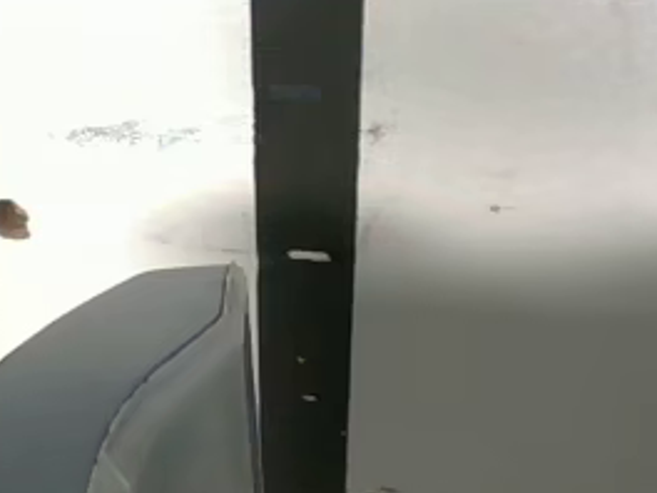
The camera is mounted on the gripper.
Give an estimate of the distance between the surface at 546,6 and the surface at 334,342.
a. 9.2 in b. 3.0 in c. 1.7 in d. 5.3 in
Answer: b
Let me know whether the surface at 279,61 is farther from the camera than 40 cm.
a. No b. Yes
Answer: a
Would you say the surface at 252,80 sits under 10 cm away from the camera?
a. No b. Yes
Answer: a
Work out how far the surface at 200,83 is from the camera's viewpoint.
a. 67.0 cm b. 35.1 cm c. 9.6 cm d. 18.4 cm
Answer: d
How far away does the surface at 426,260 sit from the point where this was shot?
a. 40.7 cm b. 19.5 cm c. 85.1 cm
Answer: b
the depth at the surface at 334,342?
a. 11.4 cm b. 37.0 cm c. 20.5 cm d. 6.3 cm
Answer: c
